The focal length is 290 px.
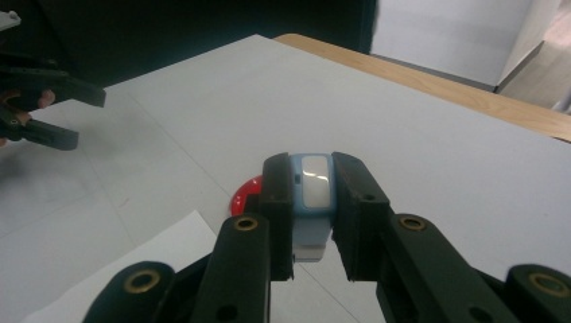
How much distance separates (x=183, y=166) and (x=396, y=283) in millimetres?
294

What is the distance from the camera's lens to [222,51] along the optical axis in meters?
0.564

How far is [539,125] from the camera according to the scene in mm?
358

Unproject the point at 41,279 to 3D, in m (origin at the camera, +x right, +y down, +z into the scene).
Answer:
(-0.195, 0.094, 0.233)

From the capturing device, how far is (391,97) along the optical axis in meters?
0.400

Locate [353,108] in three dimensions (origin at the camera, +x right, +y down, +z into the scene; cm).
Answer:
(9.1, -7.1, 38.6)

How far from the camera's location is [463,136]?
0.324 meters

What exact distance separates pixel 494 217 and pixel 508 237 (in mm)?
20

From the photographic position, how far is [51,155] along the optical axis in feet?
1.171

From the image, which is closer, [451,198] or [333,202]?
[333,202]

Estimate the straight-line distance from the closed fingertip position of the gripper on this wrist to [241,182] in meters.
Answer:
0.195

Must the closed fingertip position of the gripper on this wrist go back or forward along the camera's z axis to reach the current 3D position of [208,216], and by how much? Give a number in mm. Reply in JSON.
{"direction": "forward", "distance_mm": 157}

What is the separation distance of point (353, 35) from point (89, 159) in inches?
50.79

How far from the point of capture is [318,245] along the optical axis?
10.1cm

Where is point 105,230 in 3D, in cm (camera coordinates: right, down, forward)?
(-16.3, 6.3, 26.5)

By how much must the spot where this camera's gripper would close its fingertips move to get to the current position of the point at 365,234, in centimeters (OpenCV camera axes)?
(1.2, 1.1, -3.7)

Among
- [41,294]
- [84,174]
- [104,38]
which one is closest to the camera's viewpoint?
[41,294]

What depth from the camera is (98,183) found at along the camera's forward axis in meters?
0.313

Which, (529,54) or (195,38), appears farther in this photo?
(529,54)

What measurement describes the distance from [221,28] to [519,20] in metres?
1.288

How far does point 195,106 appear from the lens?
41.9cm

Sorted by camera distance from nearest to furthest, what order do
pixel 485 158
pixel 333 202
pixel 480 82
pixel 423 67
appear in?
pixel 333 202 → pixel 485 158 → pixel 480 82 → pixel 423 67

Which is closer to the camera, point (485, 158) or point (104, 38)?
point (485, 158)

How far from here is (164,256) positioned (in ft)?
0.787

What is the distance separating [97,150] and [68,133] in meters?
0.093

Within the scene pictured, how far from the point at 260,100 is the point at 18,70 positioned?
266mm

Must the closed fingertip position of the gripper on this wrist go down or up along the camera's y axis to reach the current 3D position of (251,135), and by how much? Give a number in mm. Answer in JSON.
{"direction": "up", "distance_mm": 41}
